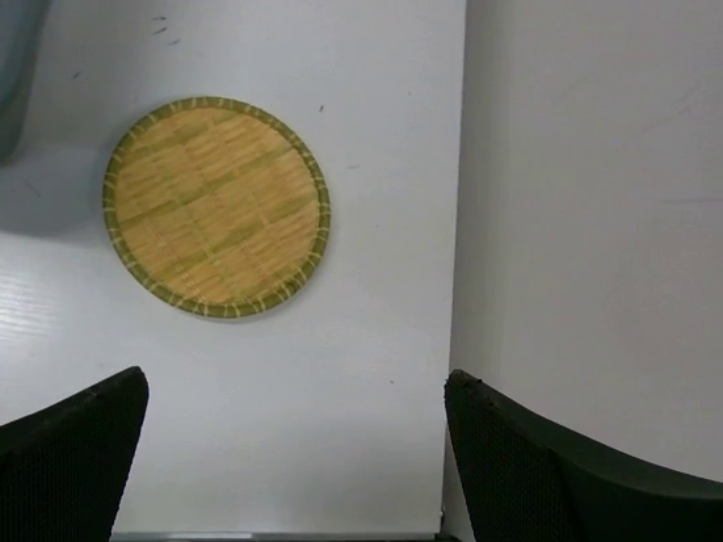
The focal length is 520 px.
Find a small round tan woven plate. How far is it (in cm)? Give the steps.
Pixel: (217, 197)
Edges: (105, 207), (330, 207)
Size in pixels = 330 - 105 = 225 px
Real size: about 17.5 cm
Distance = focal length * real size / size in pixels = 520 * 17.5 / 225 = 40.4 cm
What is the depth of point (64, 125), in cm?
38.9
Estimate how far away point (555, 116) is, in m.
0.428
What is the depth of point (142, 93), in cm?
41.0
